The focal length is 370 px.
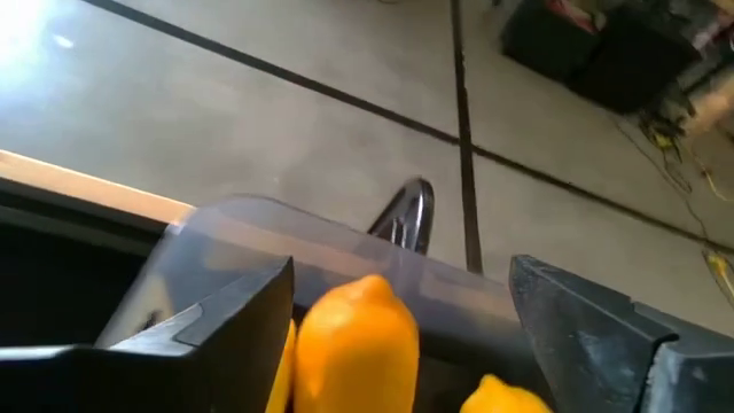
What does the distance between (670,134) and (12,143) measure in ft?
13.199

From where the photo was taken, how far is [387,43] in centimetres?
220.8

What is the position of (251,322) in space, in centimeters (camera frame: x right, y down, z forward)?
(-2.5, 2.3, 7.5)

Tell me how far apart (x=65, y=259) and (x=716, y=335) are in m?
0.222

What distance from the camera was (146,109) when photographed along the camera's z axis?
129.1 cm

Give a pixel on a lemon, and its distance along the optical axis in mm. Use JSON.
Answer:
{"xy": [358, 337], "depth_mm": 126}

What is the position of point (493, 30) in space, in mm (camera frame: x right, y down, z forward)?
(956, -1429, 3008)

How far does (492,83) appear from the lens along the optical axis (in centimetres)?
246.9

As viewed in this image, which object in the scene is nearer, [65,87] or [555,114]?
[65,87]

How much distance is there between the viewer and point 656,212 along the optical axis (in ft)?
7.732

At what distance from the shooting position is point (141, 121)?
126.0 cm

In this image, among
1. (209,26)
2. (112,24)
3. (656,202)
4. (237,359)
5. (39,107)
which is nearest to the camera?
(237,359)

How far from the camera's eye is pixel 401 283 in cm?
15.6

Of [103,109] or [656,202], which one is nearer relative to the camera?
[103,109]

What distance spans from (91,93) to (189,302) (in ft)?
4.884

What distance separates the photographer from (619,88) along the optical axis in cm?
274.1

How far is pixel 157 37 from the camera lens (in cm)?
148.9

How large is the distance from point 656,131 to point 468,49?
1692 millimetres
